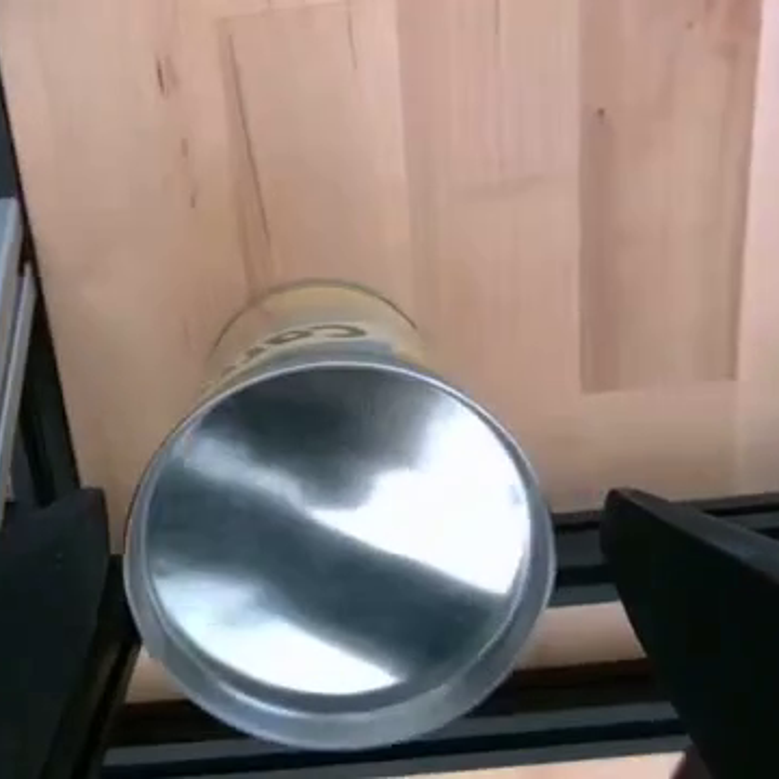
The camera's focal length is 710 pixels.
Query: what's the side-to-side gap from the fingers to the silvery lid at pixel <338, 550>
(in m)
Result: left 0.004 m
